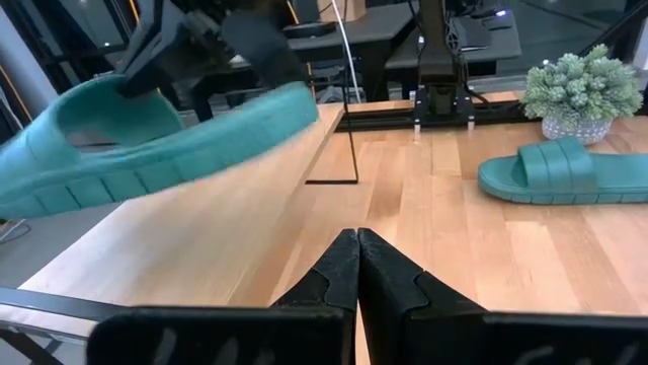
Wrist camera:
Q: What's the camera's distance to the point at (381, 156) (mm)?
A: 636 millimeters
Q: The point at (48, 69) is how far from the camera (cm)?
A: 370.9 centimeters
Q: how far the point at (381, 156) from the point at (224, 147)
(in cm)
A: 49.5 centimeters
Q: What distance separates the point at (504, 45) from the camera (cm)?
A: 87.8 centimeters
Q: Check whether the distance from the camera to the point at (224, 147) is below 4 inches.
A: no
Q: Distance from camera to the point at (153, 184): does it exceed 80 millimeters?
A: yes
